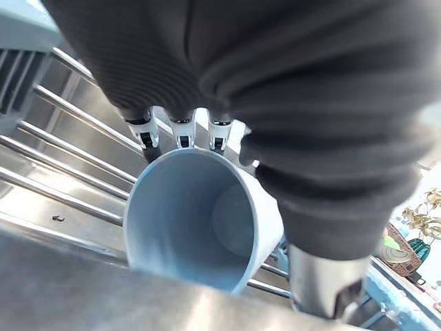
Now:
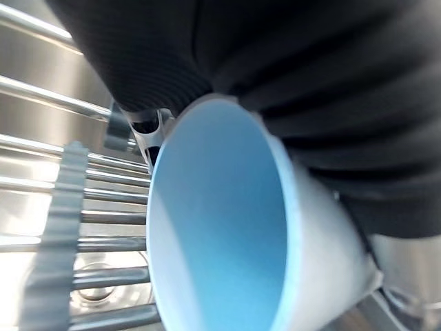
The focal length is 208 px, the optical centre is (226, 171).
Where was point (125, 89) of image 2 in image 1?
on the gripper
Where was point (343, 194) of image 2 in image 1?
on the gripper
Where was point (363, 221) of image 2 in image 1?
on the gripper
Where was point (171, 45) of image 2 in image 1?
on the gripper
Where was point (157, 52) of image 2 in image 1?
on the gripper
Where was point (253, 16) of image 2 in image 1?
on the gripper
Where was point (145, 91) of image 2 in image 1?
on the gripper
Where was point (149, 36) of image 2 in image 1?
on the gripper
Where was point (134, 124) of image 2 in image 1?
on the gripper
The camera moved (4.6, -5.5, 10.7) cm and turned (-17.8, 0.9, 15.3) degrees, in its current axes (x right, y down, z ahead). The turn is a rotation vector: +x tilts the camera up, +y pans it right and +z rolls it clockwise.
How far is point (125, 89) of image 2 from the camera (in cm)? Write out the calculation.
Match in image 1: it moves with the camera, so can't triangulate
Estimated depth ≈ 9.5 cm
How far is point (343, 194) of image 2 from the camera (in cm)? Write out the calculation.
Match in image 1: it moves with the camera, so can't triangulate
Estimated depth ≈ 6.5 cm
